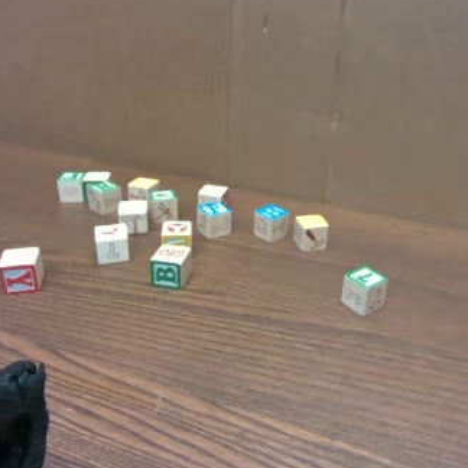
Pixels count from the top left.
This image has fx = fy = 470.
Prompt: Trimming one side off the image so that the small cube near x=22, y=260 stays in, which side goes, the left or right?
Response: Right

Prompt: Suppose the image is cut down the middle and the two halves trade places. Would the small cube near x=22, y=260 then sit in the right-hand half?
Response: Yes

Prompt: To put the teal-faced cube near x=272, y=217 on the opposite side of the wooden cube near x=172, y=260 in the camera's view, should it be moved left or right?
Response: Left

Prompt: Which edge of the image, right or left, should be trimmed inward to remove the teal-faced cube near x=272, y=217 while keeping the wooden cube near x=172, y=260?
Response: Right

